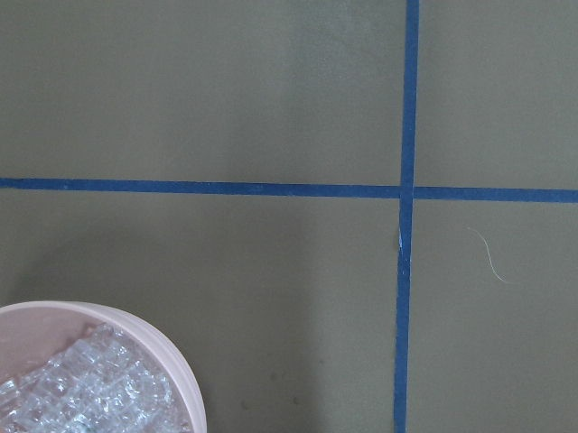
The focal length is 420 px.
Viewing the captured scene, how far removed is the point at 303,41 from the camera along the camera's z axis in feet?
1.15

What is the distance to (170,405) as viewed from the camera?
0.31 metres

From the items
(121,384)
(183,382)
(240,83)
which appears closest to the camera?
(183,382)

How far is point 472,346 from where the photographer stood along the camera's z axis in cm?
33.2

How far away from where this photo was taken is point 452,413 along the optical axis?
332 mm

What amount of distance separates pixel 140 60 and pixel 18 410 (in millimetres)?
301

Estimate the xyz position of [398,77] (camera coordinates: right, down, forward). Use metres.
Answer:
(0.089, -0.113, 0.342)

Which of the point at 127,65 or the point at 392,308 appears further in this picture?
the point at 127,65

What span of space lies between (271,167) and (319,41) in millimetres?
113

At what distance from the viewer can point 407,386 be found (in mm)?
336

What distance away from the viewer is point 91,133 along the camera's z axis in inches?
14.46

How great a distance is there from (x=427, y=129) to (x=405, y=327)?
0.531 ft

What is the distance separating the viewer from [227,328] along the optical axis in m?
0.35

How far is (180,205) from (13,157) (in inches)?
6.31

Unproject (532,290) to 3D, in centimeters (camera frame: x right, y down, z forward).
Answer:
(19.1, 5.9, 32.9)

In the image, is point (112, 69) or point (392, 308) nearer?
point (392, 308)

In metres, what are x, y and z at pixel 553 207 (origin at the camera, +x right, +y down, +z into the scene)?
(0.207, -0.006, 0.329)

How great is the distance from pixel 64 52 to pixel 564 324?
47.7 centimetres

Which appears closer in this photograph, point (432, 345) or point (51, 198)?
point (432, 345)

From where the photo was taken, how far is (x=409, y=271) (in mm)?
338

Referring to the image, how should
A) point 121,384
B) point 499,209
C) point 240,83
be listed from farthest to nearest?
point 240,83 → point 499,209 → point 121,384

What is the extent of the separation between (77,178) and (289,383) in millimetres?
255

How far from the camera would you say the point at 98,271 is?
0.36m
